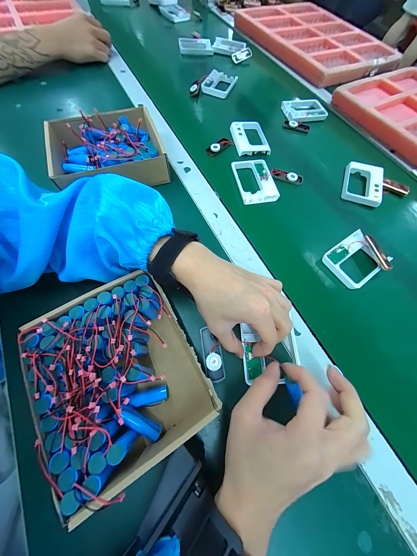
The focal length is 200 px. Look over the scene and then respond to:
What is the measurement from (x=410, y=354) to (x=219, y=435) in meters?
0.291

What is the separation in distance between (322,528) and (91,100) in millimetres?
819

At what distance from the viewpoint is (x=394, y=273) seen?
11.96 inches

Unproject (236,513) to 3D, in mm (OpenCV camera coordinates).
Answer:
(22, 172, 152)

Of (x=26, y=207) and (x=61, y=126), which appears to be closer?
(x=26, y=207)

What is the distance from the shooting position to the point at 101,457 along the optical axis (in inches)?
6.67

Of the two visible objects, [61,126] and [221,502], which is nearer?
[221,502]

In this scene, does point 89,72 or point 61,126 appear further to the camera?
point 89,72

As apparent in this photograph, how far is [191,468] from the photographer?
7.09 inches

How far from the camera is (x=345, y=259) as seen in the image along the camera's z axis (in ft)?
0.985

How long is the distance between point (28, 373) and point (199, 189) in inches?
12.78

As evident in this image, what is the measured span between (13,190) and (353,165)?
54.1cm

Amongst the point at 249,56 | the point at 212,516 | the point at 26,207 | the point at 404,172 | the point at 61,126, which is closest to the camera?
the point at 212,516

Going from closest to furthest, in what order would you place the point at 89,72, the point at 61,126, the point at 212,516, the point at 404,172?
the point at 212,516 → the point at 61,126 → the point at 404,172 → the point at 89,72

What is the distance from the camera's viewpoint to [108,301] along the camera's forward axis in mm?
217

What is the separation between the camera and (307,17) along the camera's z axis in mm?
641

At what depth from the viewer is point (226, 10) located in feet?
2.244

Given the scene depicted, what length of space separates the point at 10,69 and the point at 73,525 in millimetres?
749

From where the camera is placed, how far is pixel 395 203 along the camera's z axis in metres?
0.362

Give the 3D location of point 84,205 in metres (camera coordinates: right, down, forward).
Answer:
(-0.125, -0.074, 0.203)

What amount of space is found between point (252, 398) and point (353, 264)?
257mm

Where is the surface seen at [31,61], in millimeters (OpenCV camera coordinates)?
(-389, -481, 434)

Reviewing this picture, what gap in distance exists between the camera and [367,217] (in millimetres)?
349
